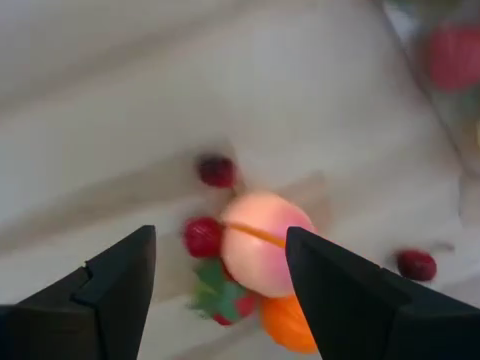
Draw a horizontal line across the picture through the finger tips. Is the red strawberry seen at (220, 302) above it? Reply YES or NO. NO
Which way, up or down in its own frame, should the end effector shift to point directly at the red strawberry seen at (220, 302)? down
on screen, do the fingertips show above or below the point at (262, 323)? above
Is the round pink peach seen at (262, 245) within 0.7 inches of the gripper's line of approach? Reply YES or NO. NO
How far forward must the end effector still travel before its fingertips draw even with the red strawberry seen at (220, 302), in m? 0.050
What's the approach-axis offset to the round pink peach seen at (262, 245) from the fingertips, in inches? 1.7
